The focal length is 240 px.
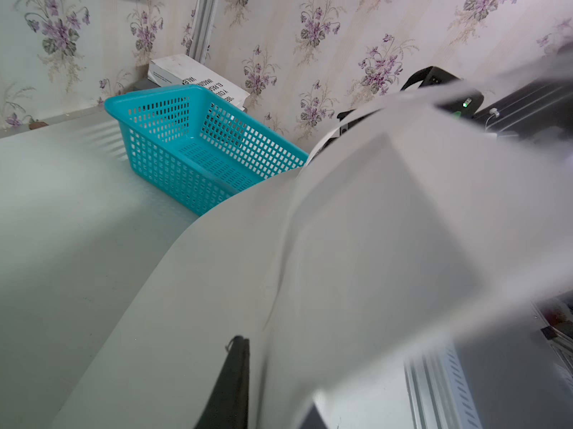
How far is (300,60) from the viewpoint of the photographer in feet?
2.432

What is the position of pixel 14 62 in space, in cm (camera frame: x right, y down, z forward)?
(-41.9, -22.0, 32.6)

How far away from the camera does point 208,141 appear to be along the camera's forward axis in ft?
1.811

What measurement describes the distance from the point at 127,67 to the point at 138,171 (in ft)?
1.101

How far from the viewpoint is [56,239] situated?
0.266 m

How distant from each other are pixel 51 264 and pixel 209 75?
0.569 meters

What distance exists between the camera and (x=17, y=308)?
210mm

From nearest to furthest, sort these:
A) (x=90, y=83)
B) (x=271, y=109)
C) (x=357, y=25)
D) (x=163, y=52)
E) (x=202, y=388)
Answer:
(x=202, y=388) → (x=90, y=83) → (x=163, y=52) → (x=357, y=25) → (x=271, y=109)

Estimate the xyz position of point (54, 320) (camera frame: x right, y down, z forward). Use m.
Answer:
(-0.231, 0.099, 0.219)

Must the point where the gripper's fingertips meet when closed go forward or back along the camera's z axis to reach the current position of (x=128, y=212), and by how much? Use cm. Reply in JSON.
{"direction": "forward", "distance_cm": 24.3}

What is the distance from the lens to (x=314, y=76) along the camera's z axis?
0.756m

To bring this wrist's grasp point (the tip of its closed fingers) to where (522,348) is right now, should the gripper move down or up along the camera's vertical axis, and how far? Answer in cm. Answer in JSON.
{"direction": "down", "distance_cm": 24.5}

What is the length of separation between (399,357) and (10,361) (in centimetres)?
30.8

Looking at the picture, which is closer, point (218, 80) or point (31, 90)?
point (31, 90)

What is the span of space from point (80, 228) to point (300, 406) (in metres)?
0.355

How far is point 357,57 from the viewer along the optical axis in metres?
0.715

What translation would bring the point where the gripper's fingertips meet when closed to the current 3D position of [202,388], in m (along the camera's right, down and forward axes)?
(-0.070, 0.105, 0.128)

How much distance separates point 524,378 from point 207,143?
32.21 inches

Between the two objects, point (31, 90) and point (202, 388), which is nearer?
point (202, 388)

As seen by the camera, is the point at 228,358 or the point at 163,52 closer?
the point at 228,358

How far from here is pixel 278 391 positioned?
6.7cm

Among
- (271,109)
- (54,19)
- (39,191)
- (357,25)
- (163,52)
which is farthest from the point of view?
(271,109)

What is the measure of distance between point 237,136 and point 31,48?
0.362 meters

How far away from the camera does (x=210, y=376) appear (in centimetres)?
22.9

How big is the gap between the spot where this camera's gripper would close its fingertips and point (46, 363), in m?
0.244

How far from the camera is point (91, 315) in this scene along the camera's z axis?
0.238 m

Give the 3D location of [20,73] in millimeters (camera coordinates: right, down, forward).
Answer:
(-425, -212, 339)
